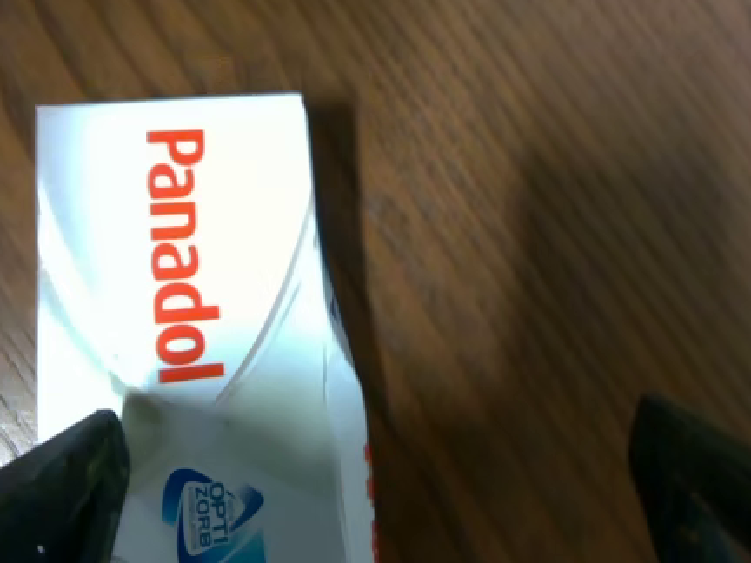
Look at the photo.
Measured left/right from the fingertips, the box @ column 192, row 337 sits 3.1 centimetres left.
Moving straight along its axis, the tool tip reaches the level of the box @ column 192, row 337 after 1.3 centimetres.
